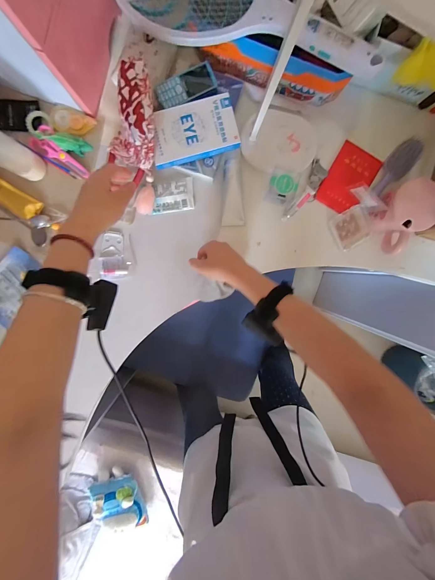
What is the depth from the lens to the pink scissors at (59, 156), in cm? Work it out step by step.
Edge pixels: (31, 138), (86, 179)
Actual size parallel to the image plane ≈ 14.4 cm
Size in the image = √((86 − 31)² + (179 − 138)²) = 69 px
Focal length ≈ 240 px
Depth = focal length × actual size ÷ size in the image = 240 × 14.4 ÷ 69 = 50.1 cm
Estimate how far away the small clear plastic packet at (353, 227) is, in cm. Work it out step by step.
Edge pixels: (334, 237), (371, 216)
Actual size parallel to the image plane ≈ 9.5 cm
Size in the image = √((371 − 334)² + (237 − 216)²) = 43 px
Depth = focal length × actual size ÷ size in the image = 240 × 9.5 ÷ 43 = 53.0 cm
